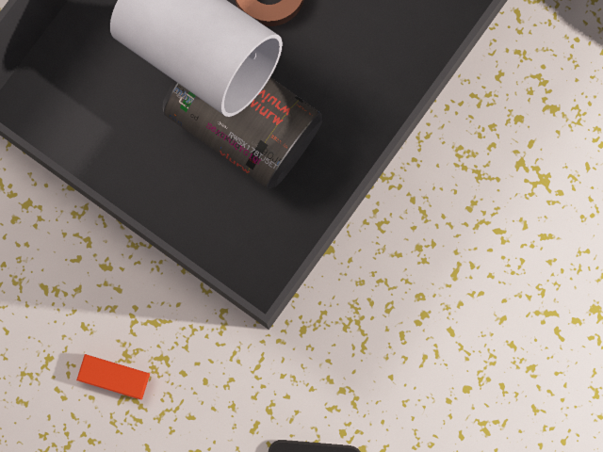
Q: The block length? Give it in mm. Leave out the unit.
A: 54
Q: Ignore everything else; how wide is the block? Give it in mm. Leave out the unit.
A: 22
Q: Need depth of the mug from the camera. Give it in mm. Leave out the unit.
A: 1134
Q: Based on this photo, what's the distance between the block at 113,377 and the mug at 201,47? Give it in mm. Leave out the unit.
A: 285
